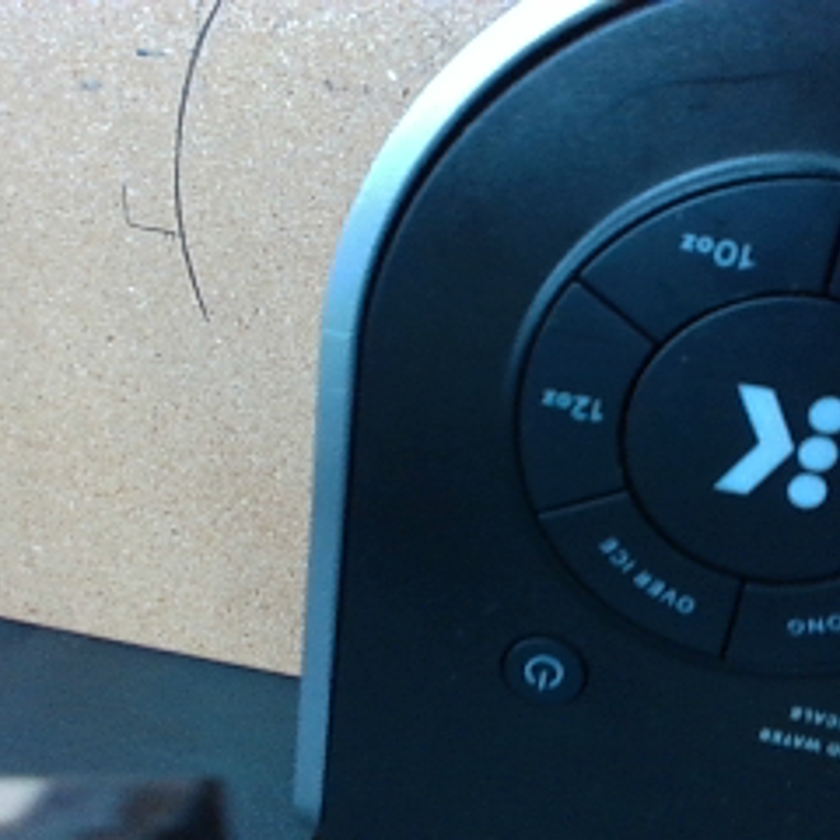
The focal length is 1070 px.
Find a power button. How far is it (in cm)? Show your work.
Location: (544, 670)
Edge pixels: (505, 670), (582, 670)
Span in pixels = 582 − 505 = 77 px
Actual span ≈ 1.1 cm
Depth = focal length × actual span ÷ span in pixels = 1070 × 1.1 ÷ 77 = 15.3 cm
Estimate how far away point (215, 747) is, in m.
0.519
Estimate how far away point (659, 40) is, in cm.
11.5
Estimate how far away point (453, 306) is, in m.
0.132
